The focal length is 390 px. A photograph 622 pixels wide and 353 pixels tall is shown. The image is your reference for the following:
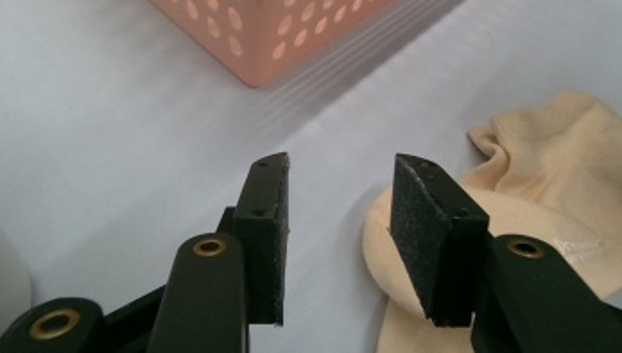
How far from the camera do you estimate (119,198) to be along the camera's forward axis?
157 mm

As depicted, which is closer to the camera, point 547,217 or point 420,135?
point 547,217

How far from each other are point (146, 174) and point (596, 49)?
0.304 m

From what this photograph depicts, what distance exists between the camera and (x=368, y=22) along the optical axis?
9.47 inches

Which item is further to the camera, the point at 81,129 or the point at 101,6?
the point at 101,6

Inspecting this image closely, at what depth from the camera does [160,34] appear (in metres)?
0.204

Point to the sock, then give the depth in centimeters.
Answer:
[551, 199], 19.0 centimeters

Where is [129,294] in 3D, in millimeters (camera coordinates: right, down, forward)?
(-66, 43, 140)

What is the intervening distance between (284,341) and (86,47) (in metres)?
0.168

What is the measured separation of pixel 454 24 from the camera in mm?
257

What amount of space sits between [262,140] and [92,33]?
0.106 meters

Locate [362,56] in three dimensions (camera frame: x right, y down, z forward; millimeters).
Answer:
(30, -69, 225)

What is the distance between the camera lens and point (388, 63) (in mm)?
227

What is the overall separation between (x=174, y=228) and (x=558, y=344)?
13.6 centimetres

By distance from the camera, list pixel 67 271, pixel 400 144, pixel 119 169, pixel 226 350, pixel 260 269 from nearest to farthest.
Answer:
pixel 226 350, pixel 260 269, pixel 67 271, pixel 119 169, pixel 400 144

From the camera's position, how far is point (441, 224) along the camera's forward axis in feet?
0.248

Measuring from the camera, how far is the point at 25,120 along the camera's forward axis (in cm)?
16.5

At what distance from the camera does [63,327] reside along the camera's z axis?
0.055 meters
